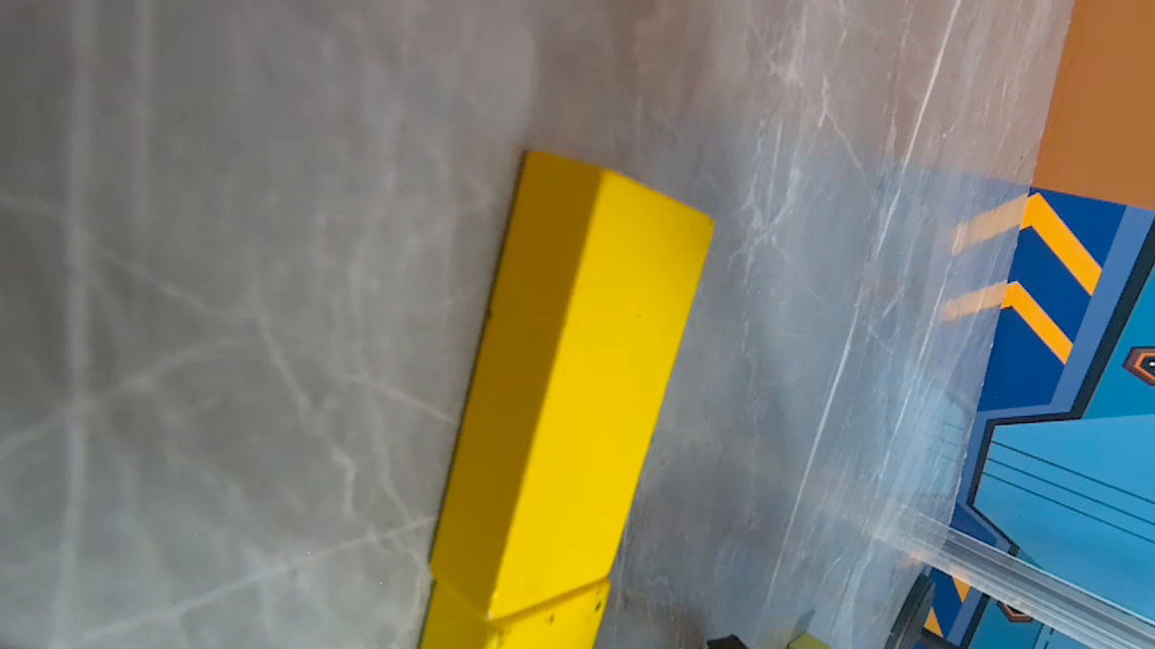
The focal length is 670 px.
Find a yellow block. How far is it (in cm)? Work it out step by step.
Location: (601, 266)
Edges: (509, 613), (624, 177)
Size in pixels = √((624 − 509)² + (613 − 177)²) = 451 px
Actual size ≈ 5.9 cm
Depth = focal length × actual size ÷ size in pixels = 670 × 5.9 ÷ 451 = 8.8 cm
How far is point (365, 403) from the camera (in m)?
0.082
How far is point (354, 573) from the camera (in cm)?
9.0
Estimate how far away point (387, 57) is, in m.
0.069
